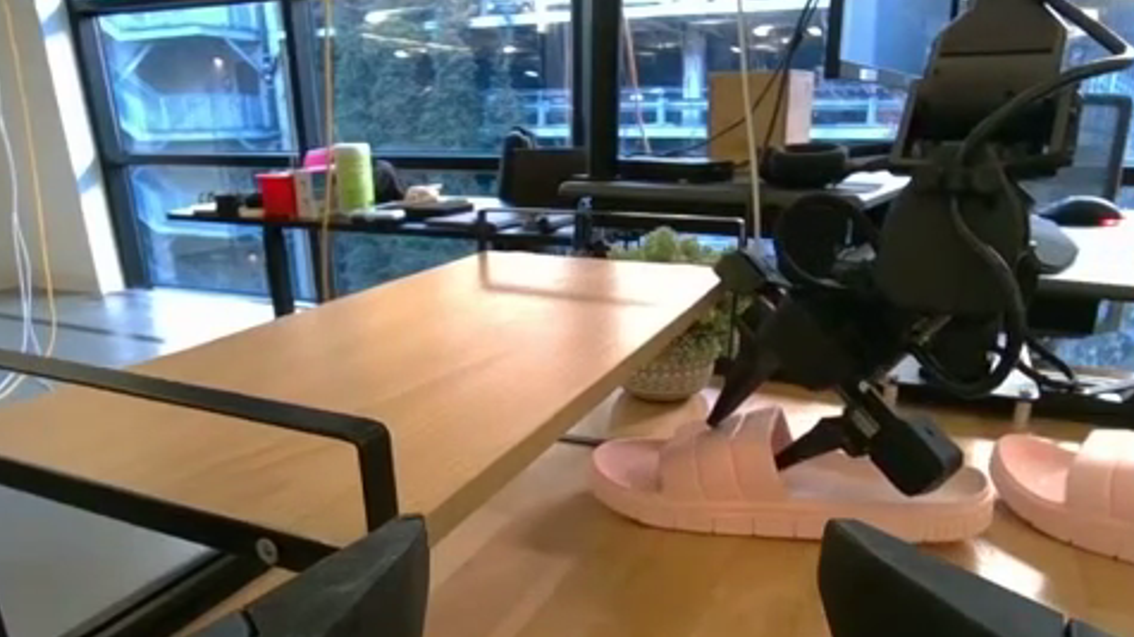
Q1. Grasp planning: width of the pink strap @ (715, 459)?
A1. The real width of the pink strap @ (715, 459) is roughly 7.3 centimeters.

